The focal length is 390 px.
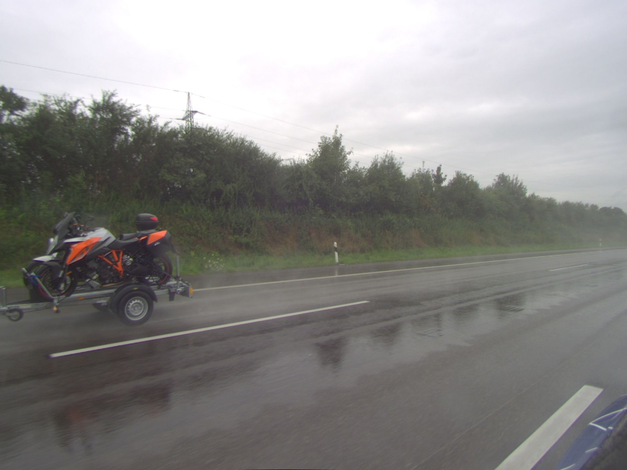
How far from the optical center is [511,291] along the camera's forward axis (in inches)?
390

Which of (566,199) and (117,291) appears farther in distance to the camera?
(566,199)

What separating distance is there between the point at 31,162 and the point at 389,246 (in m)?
21.1

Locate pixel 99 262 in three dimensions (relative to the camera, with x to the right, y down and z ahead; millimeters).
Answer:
(-3342, 415, 5886)

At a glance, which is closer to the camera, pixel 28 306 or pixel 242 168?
pixel 28 306

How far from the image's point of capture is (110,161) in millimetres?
18257

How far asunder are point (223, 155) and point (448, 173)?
26.2 m

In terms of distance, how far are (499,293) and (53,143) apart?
17424mm

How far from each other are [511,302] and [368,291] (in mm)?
3015

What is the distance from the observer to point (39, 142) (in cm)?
1574

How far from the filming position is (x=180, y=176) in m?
19.7

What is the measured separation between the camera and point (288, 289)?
981cm

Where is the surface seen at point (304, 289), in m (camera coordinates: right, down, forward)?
(-0.23, 1.28, 9.52)

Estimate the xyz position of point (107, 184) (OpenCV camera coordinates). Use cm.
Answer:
(-1002, -237, 1828)

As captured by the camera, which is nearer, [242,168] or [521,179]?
[242,168]

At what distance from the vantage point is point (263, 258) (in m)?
18.0

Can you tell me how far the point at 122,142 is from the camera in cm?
1804

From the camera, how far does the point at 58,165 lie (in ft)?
54.2

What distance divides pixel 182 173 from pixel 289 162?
978 cm

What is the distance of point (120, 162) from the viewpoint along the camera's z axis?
738 inches

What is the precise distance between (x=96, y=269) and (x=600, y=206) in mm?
86854

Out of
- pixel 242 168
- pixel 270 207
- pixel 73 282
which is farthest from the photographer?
pixel 270 207

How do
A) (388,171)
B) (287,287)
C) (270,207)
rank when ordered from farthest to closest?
(388,171) > (270,207) > (287,287)
